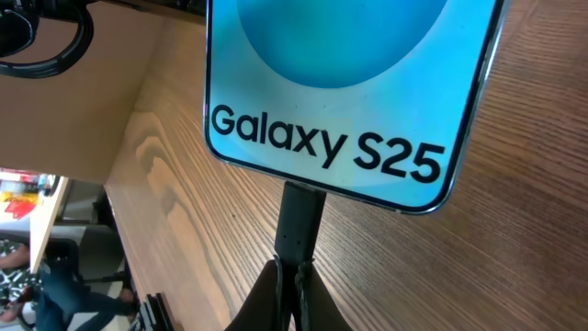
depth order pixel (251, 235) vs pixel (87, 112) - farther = pixel (87, 112)
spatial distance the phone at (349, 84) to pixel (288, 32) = 2.0 cm
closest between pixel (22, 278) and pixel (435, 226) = pixel (435, 226)
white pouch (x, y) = no white pouch in view
